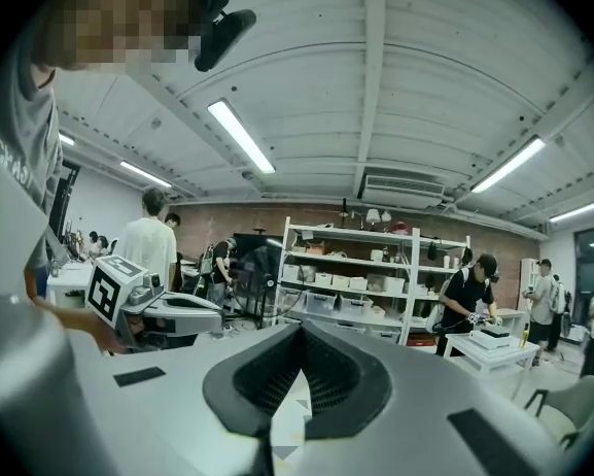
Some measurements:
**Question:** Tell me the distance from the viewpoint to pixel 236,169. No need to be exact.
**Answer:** 2.4 m.

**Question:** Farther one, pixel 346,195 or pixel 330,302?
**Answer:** Pixel 346,195.

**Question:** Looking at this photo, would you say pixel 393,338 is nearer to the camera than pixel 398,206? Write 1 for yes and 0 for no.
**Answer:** 1

